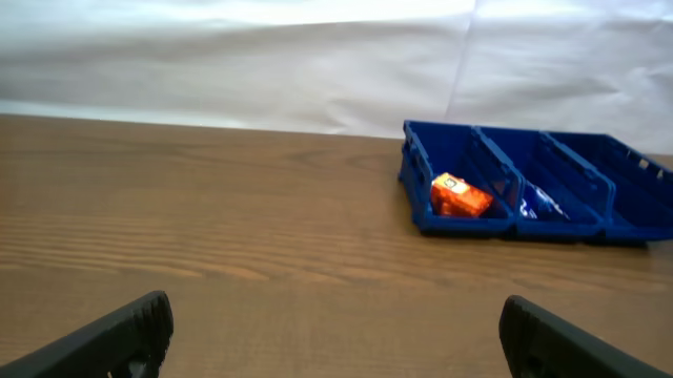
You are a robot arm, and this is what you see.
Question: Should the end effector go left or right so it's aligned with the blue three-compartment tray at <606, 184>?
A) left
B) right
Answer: B

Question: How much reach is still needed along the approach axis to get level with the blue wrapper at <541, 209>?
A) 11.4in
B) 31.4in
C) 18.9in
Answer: A

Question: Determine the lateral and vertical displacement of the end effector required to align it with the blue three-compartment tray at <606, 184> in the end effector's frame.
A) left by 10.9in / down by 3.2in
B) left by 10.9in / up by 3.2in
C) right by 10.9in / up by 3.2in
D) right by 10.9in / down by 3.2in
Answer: D

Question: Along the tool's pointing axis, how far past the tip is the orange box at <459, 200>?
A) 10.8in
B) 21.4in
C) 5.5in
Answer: A

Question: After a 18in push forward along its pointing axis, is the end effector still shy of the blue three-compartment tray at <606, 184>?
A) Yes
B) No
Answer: B

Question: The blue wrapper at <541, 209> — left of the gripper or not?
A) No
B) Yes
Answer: A

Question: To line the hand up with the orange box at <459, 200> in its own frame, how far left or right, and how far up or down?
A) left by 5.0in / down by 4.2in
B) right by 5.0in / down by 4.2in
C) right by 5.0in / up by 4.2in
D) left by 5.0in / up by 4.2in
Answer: B

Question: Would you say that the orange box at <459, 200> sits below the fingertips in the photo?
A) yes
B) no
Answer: B

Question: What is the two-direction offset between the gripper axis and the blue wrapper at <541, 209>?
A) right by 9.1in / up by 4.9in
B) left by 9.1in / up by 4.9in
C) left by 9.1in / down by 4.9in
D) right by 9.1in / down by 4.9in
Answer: D

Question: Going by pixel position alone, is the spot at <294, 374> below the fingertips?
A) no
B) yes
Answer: B

